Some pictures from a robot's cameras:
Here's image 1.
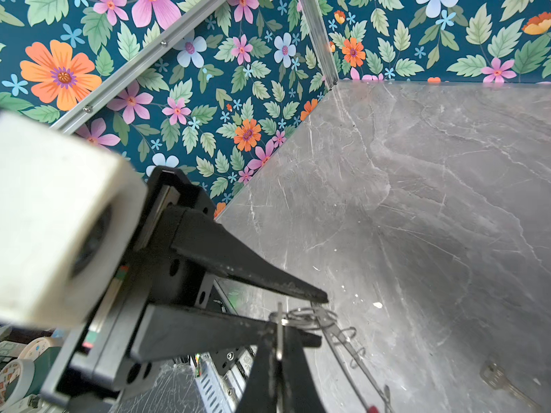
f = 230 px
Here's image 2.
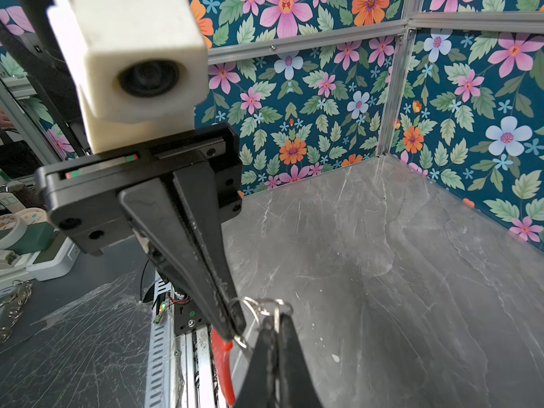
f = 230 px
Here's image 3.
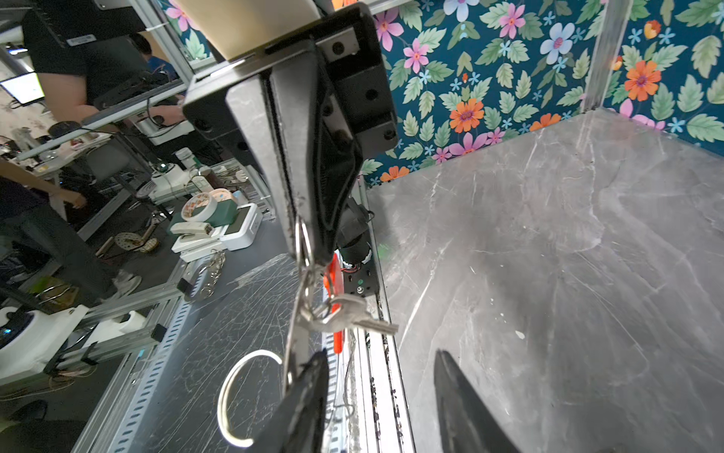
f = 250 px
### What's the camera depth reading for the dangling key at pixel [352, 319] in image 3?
11.2 cm.

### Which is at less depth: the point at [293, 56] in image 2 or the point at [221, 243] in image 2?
The point at [221, 243] in image 2.

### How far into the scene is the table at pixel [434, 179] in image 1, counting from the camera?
44.4 cm.

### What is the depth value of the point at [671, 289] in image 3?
36.9 cm.

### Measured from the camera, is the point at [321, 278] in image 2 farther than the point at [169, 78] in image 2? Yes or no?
Yes.

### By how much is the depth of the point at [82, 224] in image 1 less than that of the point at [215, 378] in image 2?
35.5 cm.

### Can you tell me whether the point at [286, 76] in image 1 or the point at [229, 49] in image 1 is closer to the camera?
The point at [229, 49] in image 1.

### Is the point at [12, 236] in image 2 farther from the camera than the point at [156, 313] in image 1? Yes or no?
Yes.

